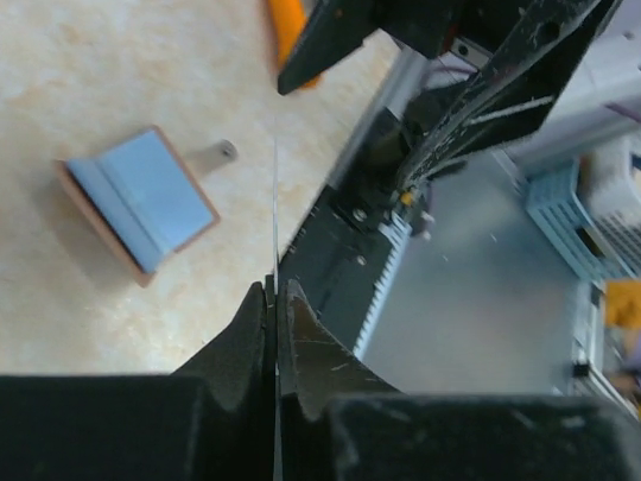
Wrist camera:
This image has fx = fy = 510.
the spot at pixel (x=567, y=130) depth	32.3 in
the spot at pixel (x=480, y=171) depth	32.4 in
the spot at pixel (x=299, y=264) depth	20.4 in
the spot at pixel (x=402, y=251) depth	25.0 in
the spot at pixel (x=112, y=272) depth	15.3 in
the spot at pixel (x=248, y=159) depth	20.3 in
